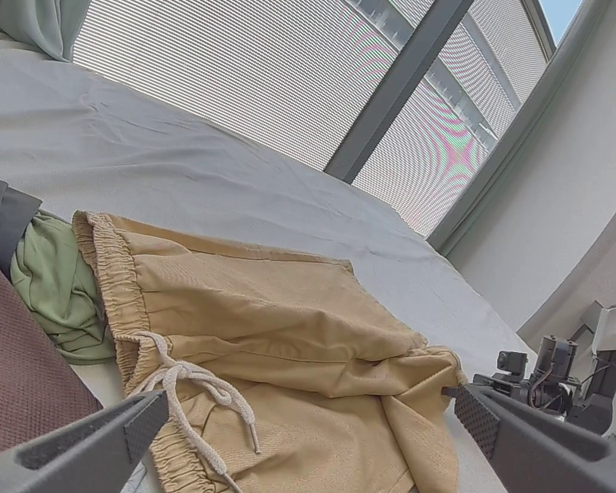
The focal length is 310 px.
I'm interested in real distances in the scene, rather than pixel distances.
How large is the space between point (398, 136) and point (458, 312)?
1.054m

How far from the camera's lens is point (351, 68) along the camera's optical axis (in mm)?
1309

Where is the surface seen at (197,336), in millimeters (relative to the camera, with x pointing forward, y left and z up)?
(233, 88, -72)

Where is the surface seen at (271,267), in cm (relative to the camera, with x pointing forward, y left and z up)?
(45.7, 5.5, -3.1)

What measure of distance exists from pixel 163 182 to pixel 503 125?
224.9 cm

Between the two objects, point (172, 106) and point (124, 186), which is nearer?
point (124, 186)

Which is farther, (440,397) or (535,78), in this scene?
(535,78)

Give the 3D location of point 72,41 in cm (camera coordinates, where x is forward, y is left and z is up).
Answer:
(69.4, 73.1, 63.3)

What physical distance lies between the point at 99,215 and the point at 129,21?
98.6 centimetres

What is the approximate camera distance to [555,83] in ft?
5.236

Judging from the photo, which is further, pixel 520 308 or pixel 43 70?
pixel 520 308

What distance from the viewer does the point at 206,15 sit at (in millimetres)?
904

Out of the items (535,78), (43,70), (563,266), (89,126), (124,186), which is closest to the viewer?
(124,186)

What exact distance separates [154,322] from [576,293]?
9.013ft

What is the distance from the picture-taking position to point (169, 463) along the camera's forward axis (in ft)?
0.532

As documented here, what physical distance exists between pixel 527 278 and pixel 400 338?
1.881m

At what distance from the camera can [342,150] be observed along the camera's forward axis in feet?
5.091

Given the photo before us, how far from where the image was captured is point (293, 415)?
25.2 cm

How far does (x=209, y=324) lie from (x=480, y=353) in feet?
2.165

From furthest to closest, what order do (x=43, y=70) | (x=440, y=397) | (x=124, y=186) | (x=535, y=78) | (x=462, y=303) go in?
(x=535, y=78) > (x=462, y=303) > (x=43, y=70) > (x=124, y=186) > (x=440, y=397)

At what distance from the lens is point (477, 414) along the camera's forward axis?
8.1 centimetres

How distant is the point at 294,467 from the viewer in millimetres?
206

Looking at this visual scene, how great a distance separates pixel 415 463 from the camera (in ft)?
0.895
